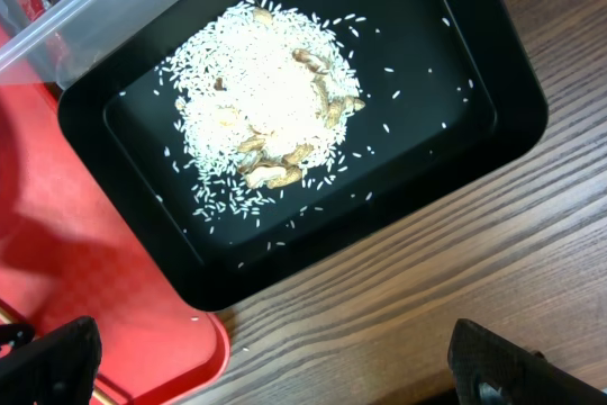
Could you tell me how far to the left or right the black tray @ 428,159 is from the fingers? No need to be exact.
right: 11 cm

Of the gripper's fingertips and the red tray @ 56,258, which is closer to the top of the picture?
the red tray @ 56,258

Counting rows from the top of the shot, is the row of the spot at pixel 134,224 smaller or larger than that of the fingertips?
smaller

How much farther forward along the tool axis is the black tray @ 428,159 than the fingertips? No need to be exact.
18 cm

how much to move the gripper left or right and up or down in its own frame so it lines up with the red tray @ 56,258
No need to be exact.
left: 19 cm, down: 11 cm

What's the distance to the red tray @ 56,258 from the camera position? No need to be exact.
32 cm

